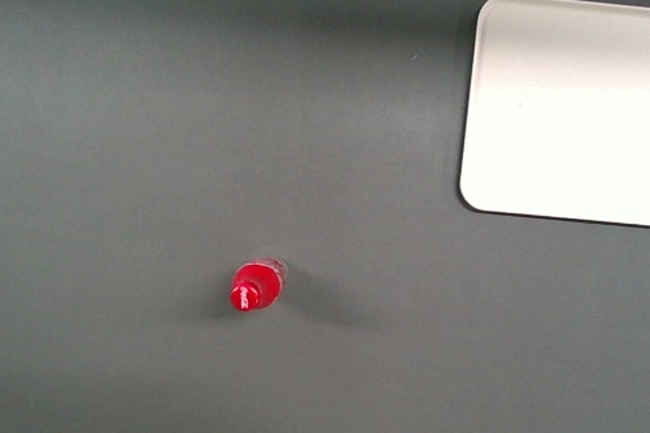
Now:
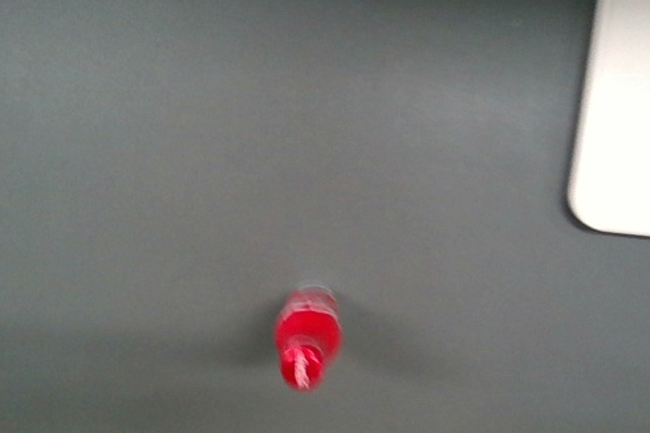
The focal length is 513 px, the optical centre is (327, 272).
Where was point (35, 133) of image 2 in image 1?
[59, 143]
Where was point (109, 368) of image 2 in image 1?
[115, 320]
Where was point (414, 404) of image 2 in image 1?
[347, 346]
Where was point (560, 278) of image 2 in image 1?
[456, 248]
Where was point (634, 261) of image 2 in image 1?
[513, 234]
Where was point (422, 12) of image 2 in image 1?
[344, 50]
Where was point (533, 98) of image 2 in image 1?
[430, 112]
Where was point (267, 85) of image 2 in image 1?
[230, 106]
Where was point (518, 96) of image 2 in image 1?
[418, 110]
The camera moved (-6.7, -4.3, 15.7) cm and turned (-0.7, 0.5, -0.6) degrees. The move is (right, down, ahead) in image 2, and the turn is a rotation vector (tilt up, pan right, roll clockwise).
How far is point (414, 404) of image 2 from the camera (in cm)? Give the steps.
In image 1: (347, 346)
Lens distortion: small
With the camera's turn undone = (347, 346) rotated by (0.7, -0.5, 0.6) degrees = (342, 340)
Parallax in x = 342 - 414 = -72 px
Pixels from centre = 342 - 327 = 15 px
Depth = (focal length × move right - pixels from centre × move ahead) / parallax = (513 × (-6.7) - 15 × 15.7) / (-72) = (-3437.1 - 235.5) / (-72) = -3672.6 / (-72) = 51.0 cm
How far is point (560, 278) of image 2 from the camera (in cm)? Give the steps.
In image 1: (456, 248)
Lens distortion: small
With the camera's turn undone = (456, 248) rotated by (0.7, -0.5, 0.6) degrees = (452, 243)
Parallax in x = 452 - 560 = -108 px
Pixels from centre = 452 - 327 = 125 px
Depth = (focal length × move right - pixels from centre × move ahead) / parallax = (513 × (-6.7) - 125 × 15.7) / (-108) = (-3437.1 - 1962.5) / (-108) = -5399.6 / (-108) = 50.0 cm
